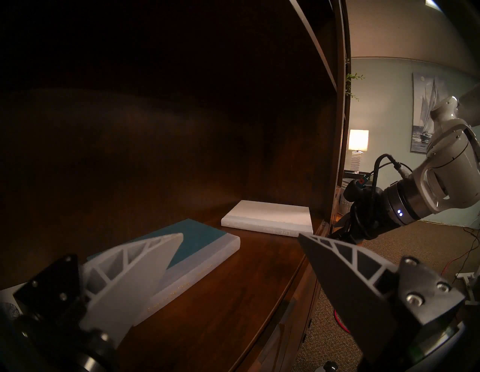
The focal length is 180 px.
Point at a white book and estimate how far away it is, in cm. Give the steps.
Pixel: (254, 216)
Opposite edges: (227, 213), (311, 222)
Span in pixels = sqrt((311 - 227)^2 + (222 - 213)^2) = 84 px
Real span: about 23.7 cm
Distance = focal length * real span / span in pixels = 180 * 23.7 / 84 = 50.8 cm
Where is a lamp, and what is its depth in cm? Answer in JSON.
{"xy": [359, 137], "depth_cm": 239.7}
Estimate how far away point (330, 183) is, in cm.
54.5
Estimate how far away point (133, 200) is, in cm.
34.0
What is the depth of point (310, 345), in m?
0.82
